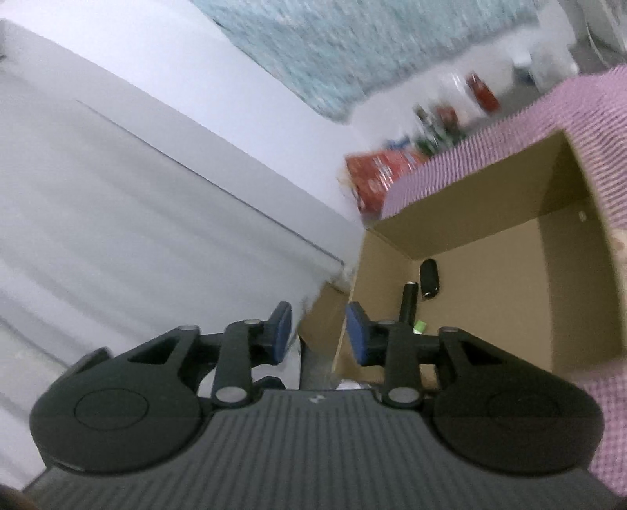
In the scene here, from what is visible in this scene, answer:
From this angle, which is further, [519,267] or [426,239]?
[426,239]

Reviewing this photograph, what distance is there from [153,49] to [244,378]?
1.478m

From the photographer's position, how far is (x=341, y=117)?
60.20 inches

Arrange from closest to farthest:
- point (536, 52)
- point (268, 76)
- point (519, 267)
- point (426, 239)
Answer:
point (519, 267) → point (426, 239) → point (536, 52) → point (268, 76)

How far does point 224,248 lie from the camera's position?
132.2 centimetres

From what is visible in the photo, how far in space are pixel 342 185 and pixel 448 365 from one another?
1327mm

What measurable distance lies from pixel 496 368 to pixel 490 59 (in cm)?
151.8

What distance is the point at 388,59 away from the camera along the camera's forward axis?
3.914ft

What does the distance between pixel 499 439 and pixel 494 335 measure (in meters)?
0.344

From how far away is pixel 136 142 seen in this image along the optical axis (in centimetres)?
114.8

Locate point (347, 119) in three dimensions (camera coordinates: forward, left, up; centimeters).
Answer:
(155.5, -15.0, 69.3)

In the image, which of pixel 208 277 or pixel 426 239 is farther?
pixel 208 277

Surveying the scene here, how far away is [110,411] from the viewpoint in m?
0.042

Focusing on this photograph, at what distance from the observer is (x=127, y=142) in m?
1.119

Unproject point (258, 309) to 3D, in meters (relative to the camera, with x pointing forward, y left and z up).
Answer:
(1.370, 0.294, -0.313)

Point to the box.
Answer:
[580,314]

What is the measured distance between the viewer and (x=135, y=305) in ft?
3.354

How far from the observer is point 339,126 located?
1529 mm
